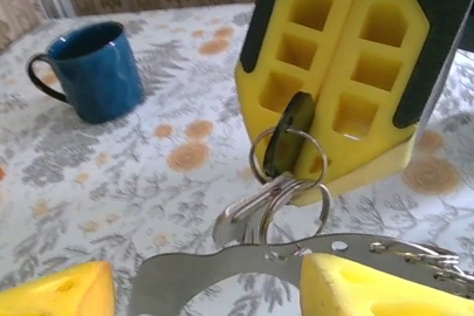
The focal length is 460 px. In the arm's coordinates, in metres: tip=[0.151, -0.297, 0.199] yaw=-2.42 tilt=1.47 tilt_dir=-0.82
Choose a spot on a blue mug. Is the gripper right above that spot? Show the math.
Blue mug: pixel (91, 59)
Spot straight below the gripper: below the picture
Error right in the picture ≈ -0.135 m
Error up in the picture ≈ 0.356 m
Picture right, in the arm's axes = (cos(yaw), sin(yaw)) = (cos(-2.42), sin(-2.42)) = (-0.751, -0.661)
Picture up, in the arm's axes = (-sin(yaw), cos(yaw)) = (0.661, -0.751)
Move = error right × picture right + error up × picture up = -0.135 × (-0.751, -0.661) + 0.356 × (0.661, -0.751) = (0.337, -0.178) m
Target = tip + move = (0.151, -0.297) + (0.337, -0.178) = (0.488, -0.475) m
Length of the move = √(0.337² + (-0.178)²) = 0.381 m
Lined up (within 0.02 m)? 0.381 ≥ 0.02, so no
